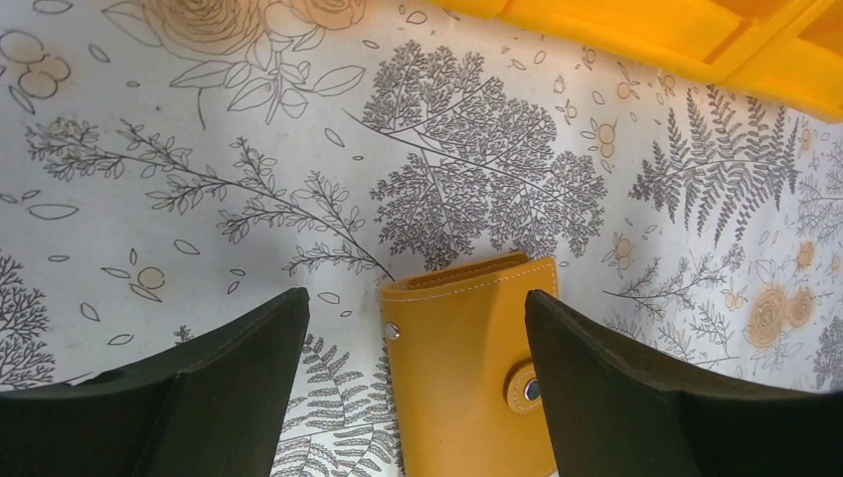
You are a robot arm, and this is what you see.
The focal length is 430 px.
From the camera's view, to reach the orange bin seen at 759,47, which way must the card holder seen at 472,424 travel horizontally?
1) right
2) left
1
Would a 56mm advance of the gripper leave its fingertips short of the spot where they're even with the orange bin seen at 759,47?
1) No
2) Yes
2
In the image, should the orange bin seen at 759,47 move up or down to reach the card holder seen at 472,424?
1) up
2) down
2
